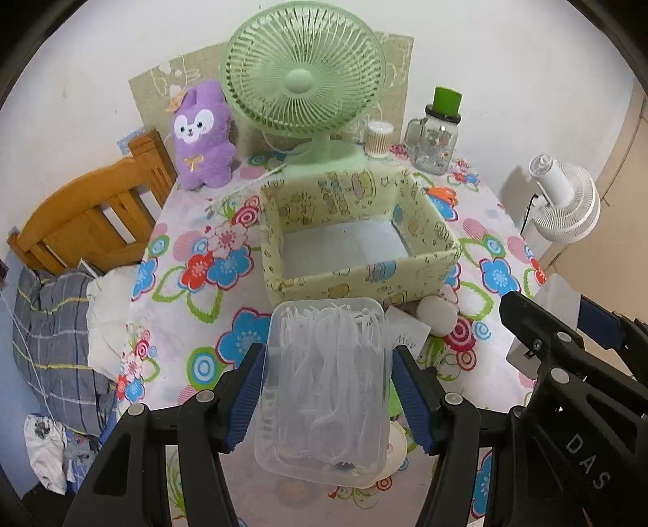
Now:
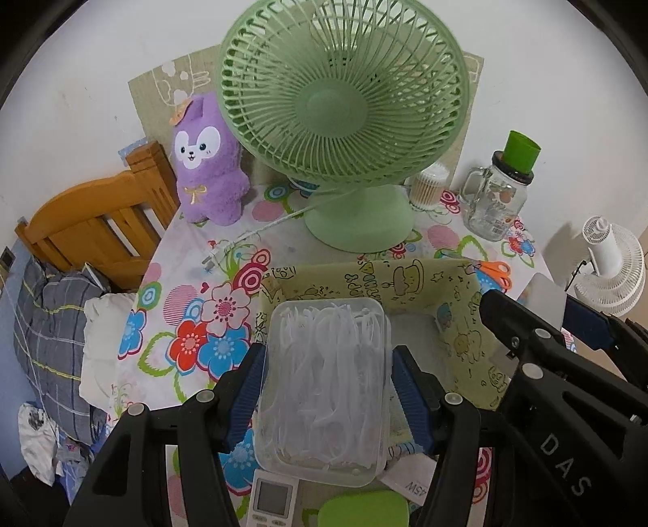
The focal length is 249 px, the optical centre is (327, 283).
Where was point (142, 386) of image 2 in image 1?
[156, 314]
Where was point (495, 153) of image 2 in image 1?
[427, 106]
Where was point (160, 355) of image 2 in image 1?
[173, 285]
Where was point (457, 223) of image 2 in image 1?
[406, 165]
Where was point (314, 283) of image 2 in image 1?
[297, 191]
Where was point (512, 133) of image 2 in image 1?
[437, 88]
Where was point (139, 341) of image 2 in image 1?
[152, 280]
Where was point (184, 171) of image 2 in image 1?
[184, 146]
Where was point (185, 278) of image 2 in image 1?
[190, 226]
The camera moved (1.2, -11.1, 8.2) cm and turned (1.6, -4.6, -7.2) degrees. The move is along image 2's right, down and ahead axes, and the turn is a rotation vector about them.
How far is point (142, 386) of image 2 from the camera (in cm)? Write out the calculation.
In image 1: (156, 314)
Lens distortion: too large to triangulate
Depth ≈ 23.8 cm
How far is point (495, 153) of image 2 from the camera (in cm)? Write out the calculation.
In image 1: (427, 106)
Lens distortion: too large to triangulate
Depth ≈ 26.8 cm
